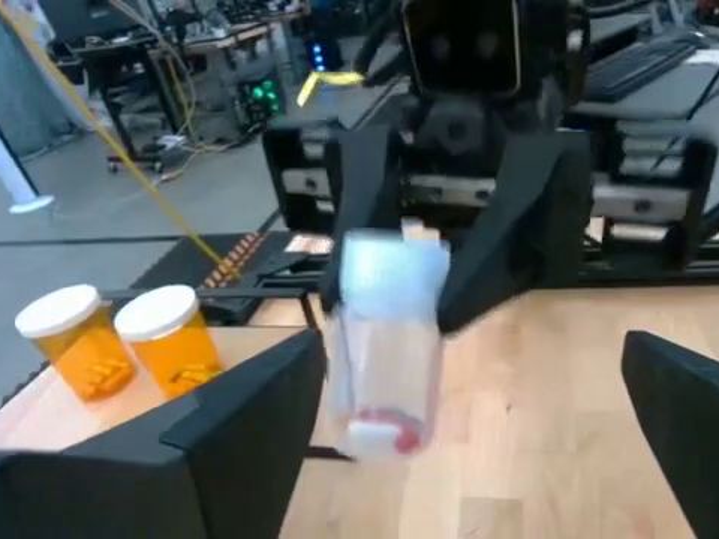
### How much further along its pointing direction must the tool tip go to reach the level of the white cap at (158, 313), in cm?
Close to 15 cm.

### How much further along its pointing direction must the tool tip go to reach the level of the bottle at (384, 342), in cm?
Close to 2 cm.

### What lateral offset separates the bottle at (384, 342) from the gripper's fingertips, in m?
Approximately 0.02 m left.

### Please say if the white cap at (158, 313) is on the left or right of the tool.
The answer is left.

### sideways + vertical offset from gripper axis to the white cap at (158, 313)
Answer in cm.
It's 16 cm left and 6 cm down in the gripper's frame.

